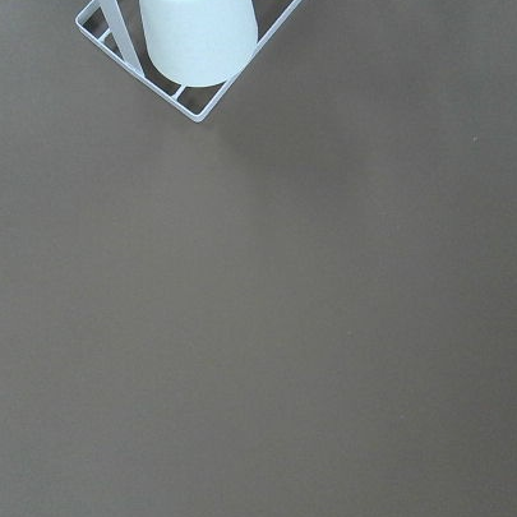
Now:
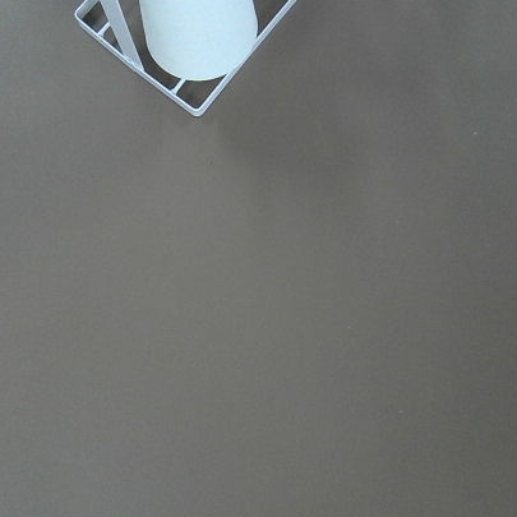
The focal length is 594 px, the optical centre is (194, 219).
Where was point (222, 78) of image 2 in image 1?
[223, 84]
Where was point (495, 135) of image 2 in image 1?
[496, 140]
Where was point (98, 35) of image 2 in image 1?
[99, 41]
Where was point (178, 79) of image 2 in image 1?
[178, 86]
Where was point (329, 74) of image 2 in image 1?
[330, 80]
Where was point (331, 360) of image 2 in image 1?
[332, 365]
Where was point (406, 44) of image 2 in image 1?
[406, 49]
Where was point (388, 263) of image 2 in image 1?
[389, 268]
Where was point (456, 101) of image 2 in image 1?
[456, 106]
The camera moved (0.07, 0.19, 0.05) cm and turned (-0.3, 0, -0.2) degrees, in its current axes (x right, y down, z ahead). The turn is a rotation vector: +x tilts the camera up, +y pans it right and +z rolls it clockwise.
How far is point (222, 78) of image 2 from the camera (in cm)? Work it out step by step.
Same point in image 1: (223, 84)
Lens distortion: small
With the camera's turn undone = (223, 84) rotated by (0.3, 0, 0.2) degrees = (224, 81)
Disparity in y = 81 - 78 = 3 px, too small to triangulate
Depth ≈ 47.4 cm
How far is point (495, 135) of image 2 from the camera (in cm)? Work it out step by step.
Same point in image 1: (496, 140)
Lens distortion: small
With the camera's turn undone = (496, 140) rotated by (0.3, 0, 0.2) degrees = (496, 138)
Disparity in y = 138 - 135 = 3 px, too small to triangulate
Depth ≈ 45.2 cm
